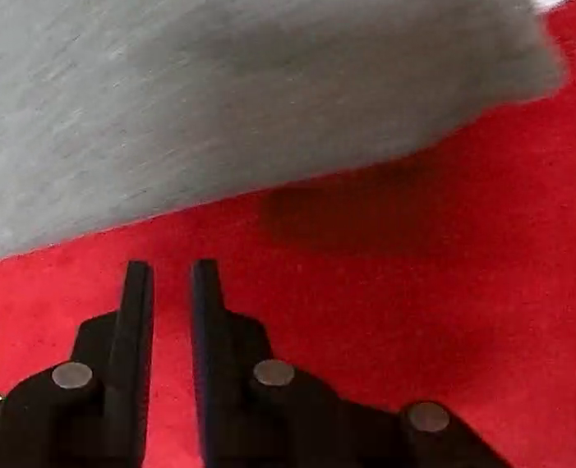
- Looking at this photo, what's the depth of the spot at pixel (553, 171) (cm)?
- 13.4 centimeters
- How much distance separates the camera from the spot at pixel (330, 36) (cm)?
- 12.9 centimeters
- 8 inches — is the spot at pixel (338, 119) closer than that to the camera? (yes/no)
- yes
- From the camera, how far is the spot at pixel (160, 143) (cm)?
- 15.0 centimeters
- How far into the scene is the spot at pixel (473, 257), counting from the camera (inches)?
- 5.8 inches
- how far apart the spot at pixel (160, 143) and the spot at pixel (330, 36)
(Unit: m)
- 0.061 meters
